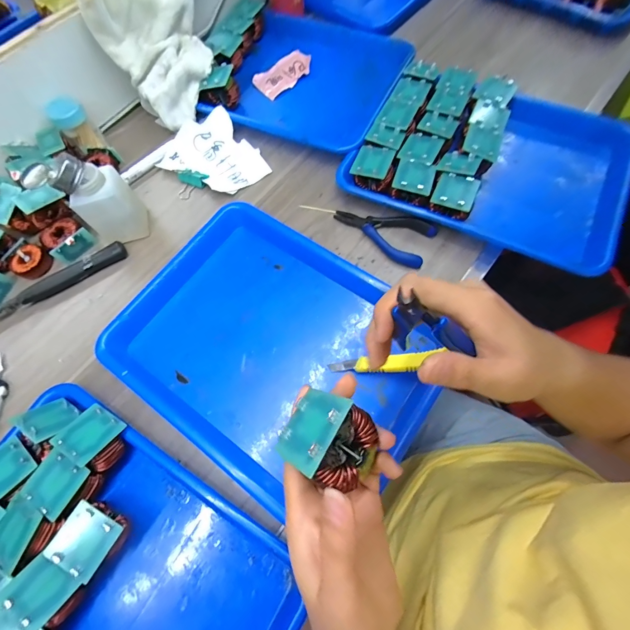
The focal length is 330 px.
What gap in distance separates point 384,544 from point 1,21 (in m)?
1.045

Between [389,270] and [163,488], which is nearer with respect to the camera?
[163,488]

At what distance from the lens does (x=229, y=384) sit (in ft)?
1.213

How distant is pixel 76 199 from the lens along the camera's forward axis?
1.236ft

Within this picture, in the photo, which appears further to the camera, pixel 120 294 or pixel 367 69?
pixel 367 69

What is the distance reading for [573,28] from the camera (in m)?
0.591

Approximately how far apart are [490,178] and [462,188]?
3.82 inches

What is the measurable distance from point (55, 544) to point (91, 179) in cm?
36.0

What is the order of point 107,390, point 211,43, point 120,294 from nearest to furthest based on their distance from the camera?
point 107,390 < point 120,294 < point 211,43

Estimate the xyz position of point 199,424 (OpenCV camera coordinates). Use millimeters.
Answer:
(-118, 112, 340)

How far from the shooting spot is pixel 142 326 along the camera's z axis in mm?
380

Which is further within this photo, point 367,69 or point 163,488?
point 367,69

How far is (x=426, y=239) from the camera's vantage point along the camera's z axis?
0.420 m

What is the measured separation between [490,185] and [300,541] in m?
0.468

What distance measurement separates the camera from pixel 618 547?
0.606 ft

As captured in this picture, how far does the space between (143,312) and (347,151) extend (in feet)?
1.099

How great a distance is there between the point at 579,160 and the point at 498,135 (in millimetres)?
138

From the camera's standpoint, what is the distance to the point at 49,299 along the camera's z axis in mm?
437

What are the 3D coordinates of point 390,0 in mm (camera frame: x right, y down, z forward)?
(160, -665, 699)

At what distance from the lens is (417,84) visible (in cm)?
46.3

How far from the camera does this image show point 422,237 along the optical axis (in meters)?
0.420

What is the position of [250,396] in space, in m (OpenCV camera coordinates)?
(-0.071, 0.089, 0.362)

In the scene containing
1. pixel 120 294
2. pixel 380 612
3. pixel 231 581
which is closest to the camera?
pixel 380 612
